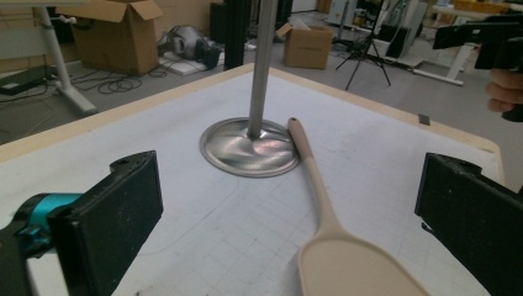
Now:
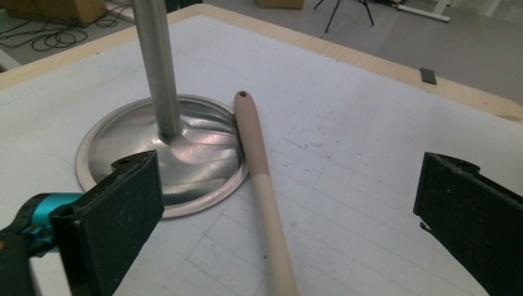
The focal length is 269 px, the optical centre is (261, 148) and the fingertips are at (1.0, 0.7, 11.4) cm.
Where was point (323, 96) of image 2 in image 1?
[345, 125]
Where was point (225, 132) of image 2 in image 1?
[282, 141]
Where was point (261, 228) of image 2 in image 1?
[309, 187]
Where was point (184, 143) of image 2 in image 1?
[258, 144]
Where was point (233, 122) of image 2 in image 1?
[288, 134]
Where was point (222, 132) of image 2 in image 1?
[280, 141]
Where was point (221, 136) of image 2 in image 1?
[279, 143]
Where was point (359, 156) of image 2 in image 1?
[369, 159]
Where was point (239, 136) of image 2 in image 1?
[291, 143]
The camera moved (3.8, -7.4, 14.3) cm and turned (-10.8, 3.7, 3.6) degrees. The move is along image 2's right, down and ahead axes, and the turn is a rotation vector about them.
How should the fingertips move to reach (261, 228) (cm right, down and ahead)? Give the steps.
In image 1: (309, 187)
Lens distortion: small
Without the rotation = (309, 187) rotated by (10.8, -3.7, -3.6) degrees = (292, 133)
Disparity in y = 133 - 228 = -95 px
Pixels from centre = 133 - 148 = -15 px
Depth = (focal length · move down - pixels from centre · move ahead) / disparity = (269 · (-7.4) - (-15) · 14.3) / (-95) = (-1990.6 - (-214.5)) / (-95) = -1776.1 / (-95) = 18.7 cm
Right of the camera = (x - centre x) · depth / focal length = (261 - 261) · 18.7 / 269 = 0.0 cm
Down from the camera = (y - centre y) · depth / focal length = (228 - 148) · 18.7 / 269 = 5.6 cm
Offset = (right, down, depth) - fingertips = (0.0, 5.6, 18.7) - (1.0, 0.7, 11.4) = (-1.0, 4.9, 7.3) cm
Would the fingertips close on that exact spot? no
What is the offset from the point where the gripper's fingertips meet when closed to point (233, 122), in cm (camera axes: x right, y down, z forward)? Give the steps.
In image 1: (288, 134)
Lens distortion: small
Without the rotation = (288, 134) rotated by (10.8, -3.7, -3.6) degrees = (268, 81)
Disparity in y = 81 - 122 = -41 px
Pixels from centre = 81 - 148 = -67 px
Depth = (focal length · move down - pixels from centre · move ahead) / disparity = (269 · (-7.4) - (-67) · 14.3) / (-41) = (-1990.6 - (-958.1)) / (-41) = -1032.5 / (-41) = 25.2 cm
Right of the camera = (x - centre x) · depth / focal length = (233 - 261) · 25.2 / 269 = -2.6 cm
Down from the camera = (y - centre y) · depth / focal length = (122 - 148) · 25.2 / 269 = -2.4 cm
Offset = (right, down, depth) - fingertips = (-2.6, -2.4, 25.2) - (1.0, 0.7, 11.4) = (-3.6, -3.1, 13.8) cm
Would the fingertips close on that exact spot? no
